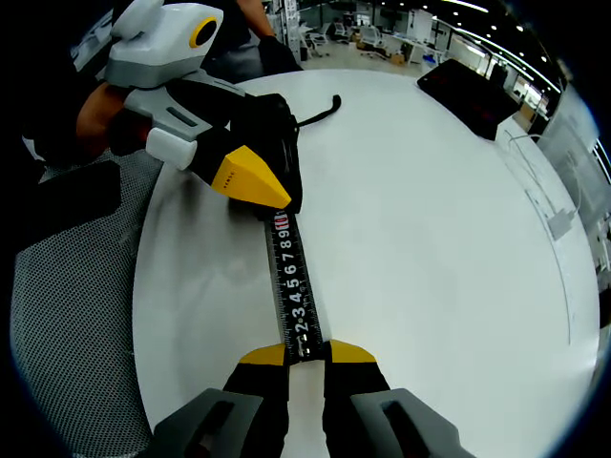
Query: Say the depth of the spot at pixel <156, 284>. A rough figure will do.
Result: 16 centimeters from the camera.
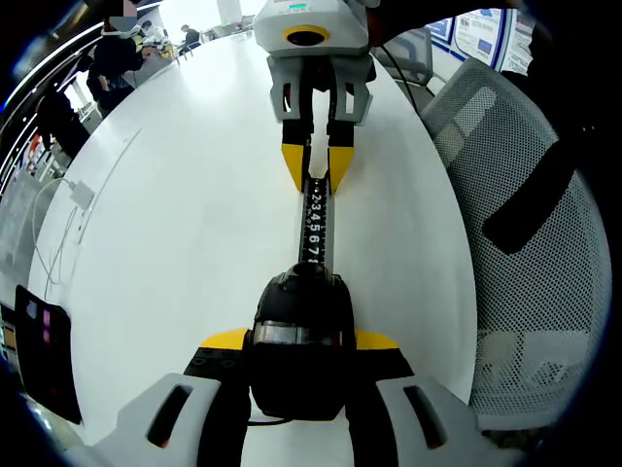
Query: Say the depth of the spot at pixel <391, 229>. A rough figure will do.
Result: 19 centimeters from the camera.
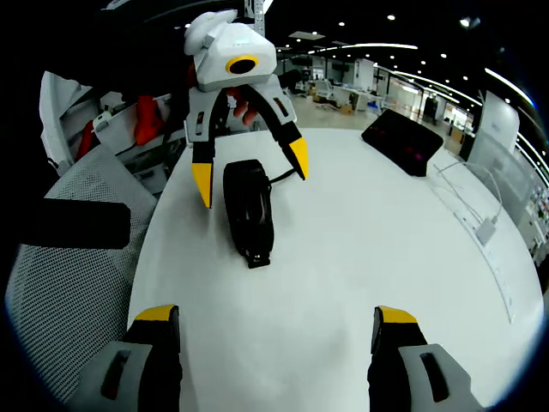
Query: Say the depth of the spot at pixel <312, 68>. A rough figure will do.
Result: 351 centimeters from the camera.
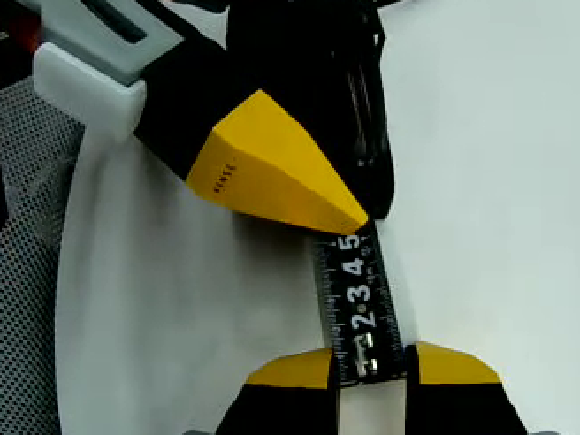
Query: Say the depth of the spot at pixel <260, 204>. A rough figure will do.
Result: 11 centimeters from the camera.
